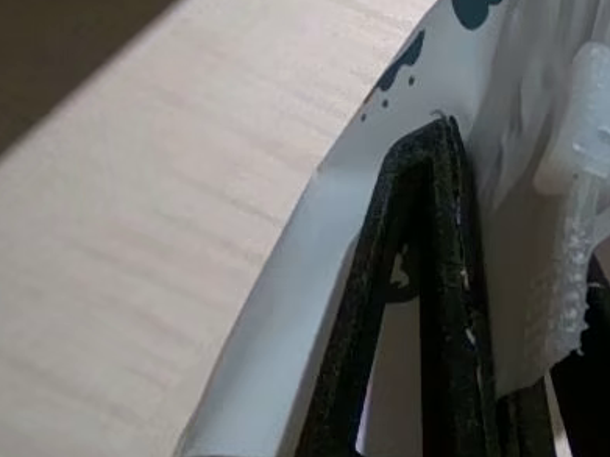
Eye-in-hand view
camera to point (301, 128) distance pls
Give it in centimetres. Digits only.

31.6

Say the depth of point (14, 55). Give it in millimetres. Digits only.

314

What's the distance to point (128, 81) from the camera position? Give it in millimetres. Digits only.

316

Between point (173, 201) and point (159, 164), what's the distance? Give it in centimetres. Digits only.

1.4

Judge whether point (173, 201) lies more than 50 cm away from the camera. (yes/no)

no

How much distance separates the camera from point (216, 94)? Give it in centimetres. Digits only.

31.8

